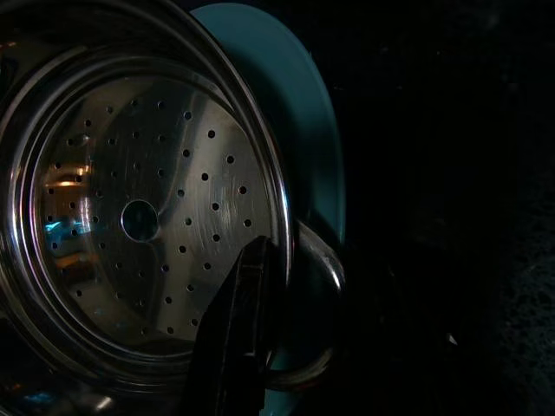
Q: how far away is the perforated steel steamer tray at pixel 147,217 from the camera in this shot
[metres]
A: 0.186
Q: Check which of the spot at 30,76 and the spot at 223,73 is farther from the camera.
A: spot at 30,76
Q: Guess how far the spot at 86,196 is from the lens. [metres]
A: 0.205
Q: Report the depth value at the spot at 90,156. [metres]
A: 0.199
Q: Quick one: depth of the spot at 15,285? [metres]
A: 0.199
Q: From the camera, how far is the spot at 114,157? [metres]
A: 0.193
Q: How far off is the spot at 55,111 from whoever took this picture? [metres]
A: 0.187
